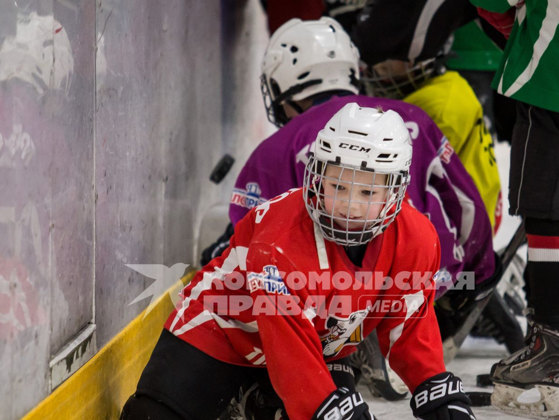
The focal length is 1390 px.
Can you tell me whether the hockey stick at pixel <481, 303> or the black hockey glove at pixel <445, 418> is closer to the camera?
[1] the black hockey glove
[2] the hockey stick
[1]

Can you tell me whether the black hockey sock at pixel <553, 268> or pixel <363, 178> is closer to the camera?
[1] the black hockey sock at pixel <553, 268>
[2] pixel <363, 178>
[2]

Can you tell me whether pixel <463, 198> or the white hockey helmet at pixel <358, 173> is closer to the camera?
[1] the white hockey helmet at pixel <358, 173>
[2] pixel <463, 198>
[1]

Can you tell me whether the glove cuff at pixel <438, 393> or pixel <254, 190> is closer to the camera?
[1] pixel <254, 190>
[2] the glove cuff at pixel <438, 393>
[2]

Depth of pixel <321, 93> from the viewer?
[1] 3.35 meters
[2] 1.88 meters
[1]

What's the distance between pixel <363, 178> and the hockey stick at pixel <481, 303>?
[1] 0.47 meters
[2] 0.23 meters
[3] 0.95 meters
[3]

